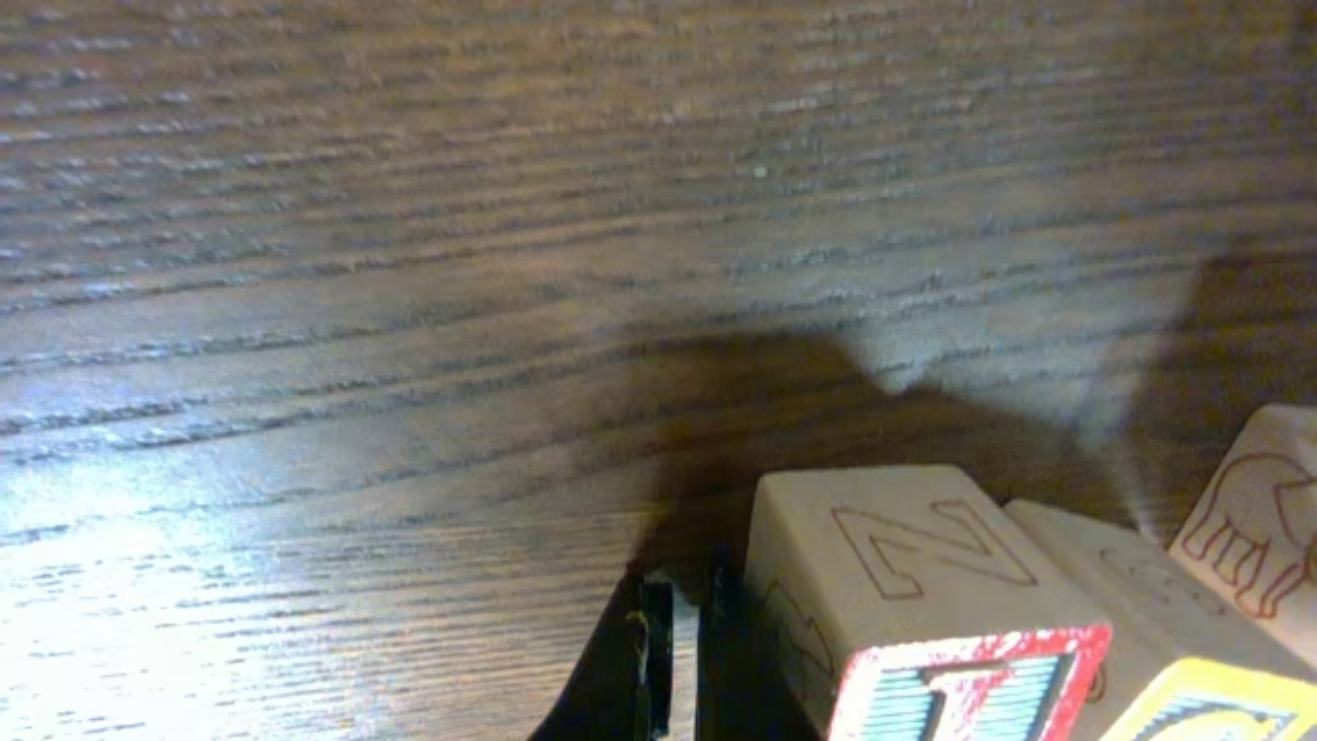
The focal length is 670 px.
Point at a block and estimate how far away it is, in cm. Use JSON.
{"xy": [943, 639], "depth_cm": 6.7}
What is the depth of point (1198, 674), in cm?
7.6
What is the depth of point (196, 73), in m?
0.062
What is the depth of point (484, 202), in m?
0.071
